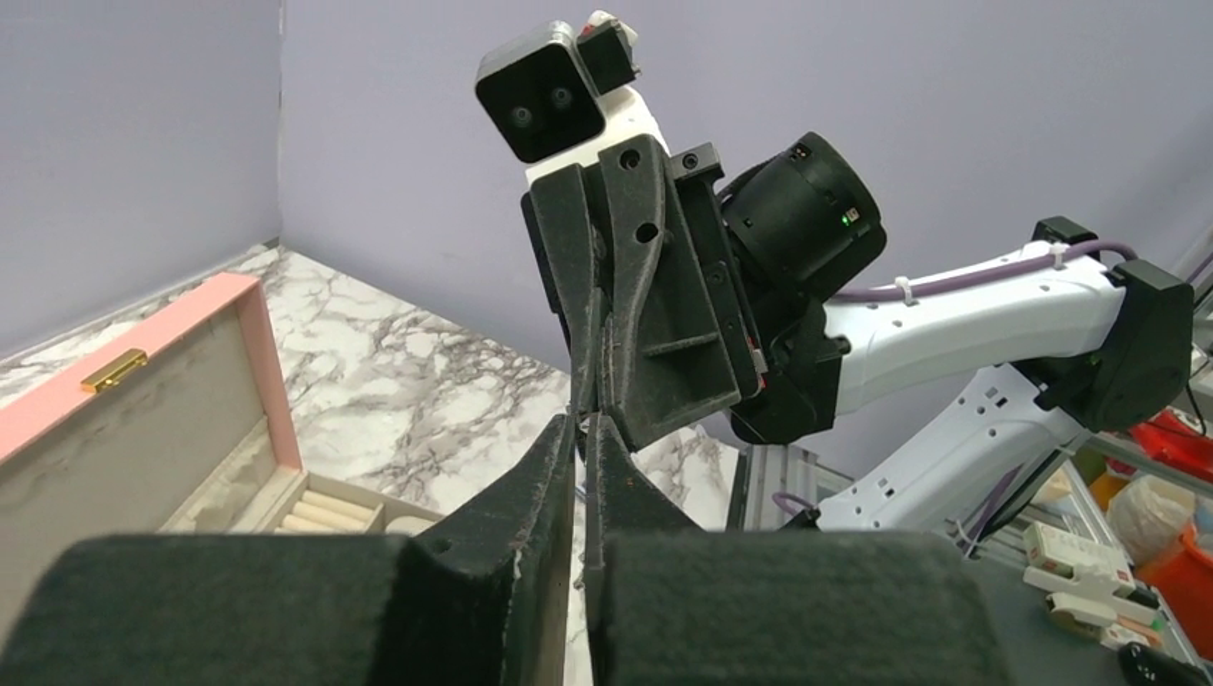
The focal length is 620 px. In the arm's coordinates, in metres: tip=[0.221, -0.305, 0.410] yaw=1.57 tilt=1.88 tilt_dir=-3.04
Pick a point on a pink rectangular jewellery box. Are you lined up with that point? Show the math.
Pink rectangular jewellery box: pixel (149, 446)
Spot straight below the gripper: below the image
Gap right in the image ≈ -0.205 m
Gap up in the image ≈ 0.155 m
Image right, in the arm's axes = (cos(yaw), sin(yaw)) = (cos(1.57), sin(1.57)) = (0.001, 1.000)
Image up, in the arm's axes = (-sin(yaw), cos(yaw)) = (-1.000, 0.001)
Move = gap right × image right + gap up × image up = -0.205 × (0.001, 1.000) + 0.155 × (-1.000, 0.001) = (-0.155, -0.205) m
Goal = tip + move = (0.221, -0.305) + (-0.155, -0.205) = (0.066, -0.510) m
Distance to move = √((-0.155)² + (-0.205)²) = 0.257 m
Lined up (within 0.02 m)? 0.257 ≥ 0.02, so no
